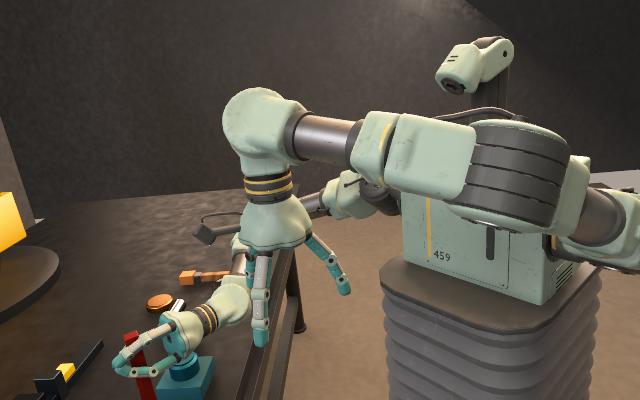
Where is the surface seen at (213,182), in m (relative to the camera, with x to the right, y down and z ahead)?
(-1.162, -0.191, 4.870)

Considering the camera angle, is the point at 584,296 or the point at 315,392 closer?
the point at 584,296

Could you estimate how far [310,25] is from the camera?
4.296m

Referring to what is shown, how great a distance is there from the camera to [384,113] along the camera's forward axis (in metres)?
0.423

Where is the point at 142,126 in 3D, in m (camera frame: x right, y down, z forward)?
(-1.868, -0.774, 4.700)

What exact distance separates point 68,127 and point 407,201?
4.877 m

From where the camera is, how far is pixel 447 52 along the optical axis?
4.320 meters

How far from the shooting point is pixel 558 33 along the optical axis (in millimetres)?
4219

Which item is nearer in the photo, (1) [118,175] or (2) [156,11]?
(2) [156,11]

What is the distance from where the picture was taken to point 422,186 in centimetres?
39.3

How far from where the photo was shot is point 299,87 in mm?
4493

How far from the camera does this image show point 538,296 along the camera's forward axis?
2.317ft

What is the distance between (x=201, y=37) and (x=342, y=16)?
1.390 metres

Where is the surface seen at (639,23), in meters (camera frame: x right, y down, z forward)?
(2.976, -1.644, 4.159)

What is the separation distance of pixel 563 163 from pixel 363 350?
2.157 m

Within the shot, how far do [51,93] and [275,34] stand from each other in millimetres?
2422

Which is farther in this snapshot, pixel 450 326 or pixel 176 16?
pixel 176 16

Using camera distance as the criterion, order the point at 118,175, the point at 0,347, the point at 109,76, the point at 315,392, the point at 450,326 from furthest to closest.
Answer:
1. the point at 118,175
2. the point at 109,76
3. the point at 315,392
4. the point at 0,347
5. the point at 450,326

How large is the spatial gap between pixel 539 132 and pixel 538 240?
1.204 feet

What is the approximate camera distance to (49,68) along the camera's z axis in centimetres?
454.4

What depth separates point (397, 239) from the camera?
142.34 inches

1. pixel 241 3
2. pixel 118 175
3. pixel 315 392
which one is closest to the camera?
pixel 315 392

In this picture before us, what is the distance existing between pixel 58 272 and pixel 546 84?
442.6 cm
